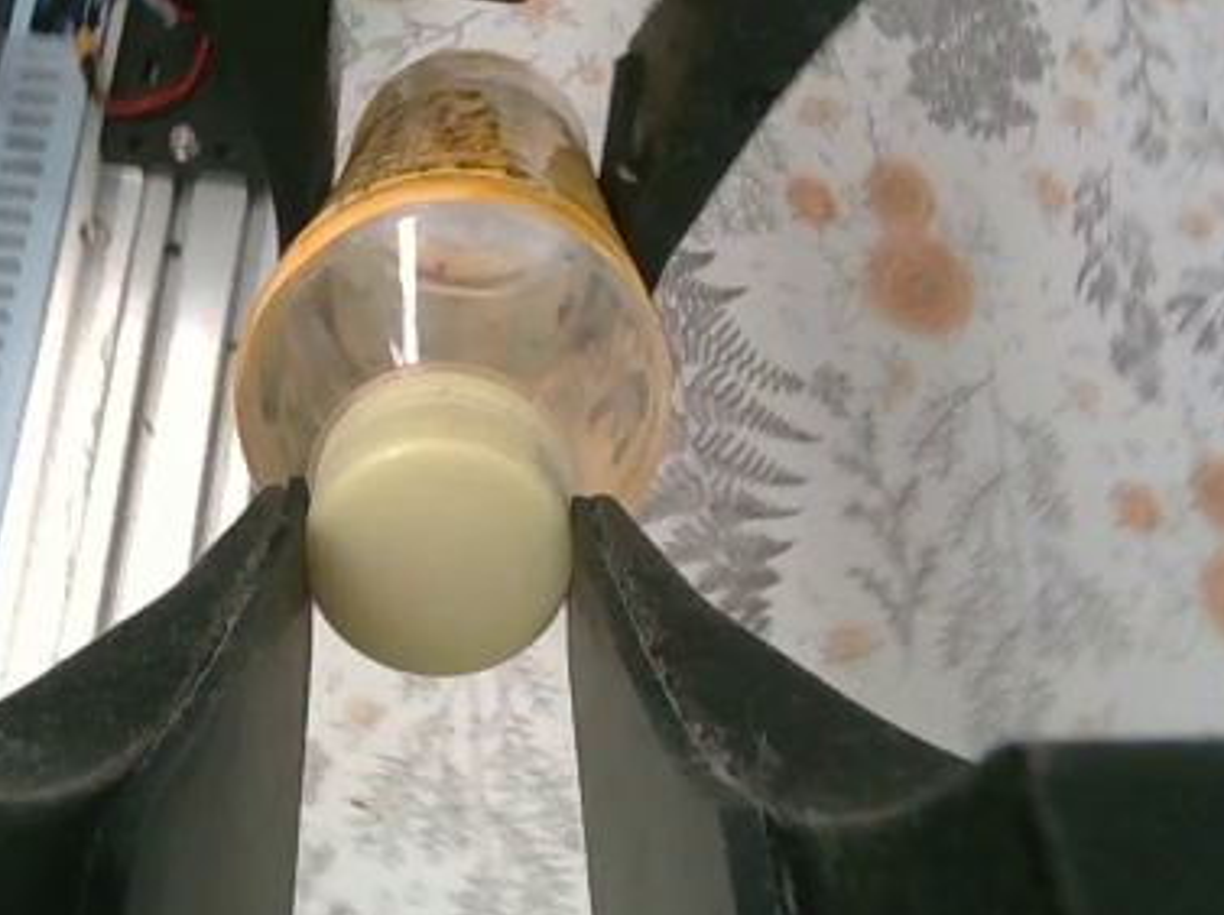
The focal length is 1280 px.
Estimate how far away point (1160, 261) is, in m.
0.536
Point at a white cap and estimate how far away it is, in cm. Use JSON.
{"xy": [436, 465], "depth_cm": 13.5}
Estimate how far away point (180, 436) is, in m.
0.482
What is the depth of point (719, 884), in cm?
6.5
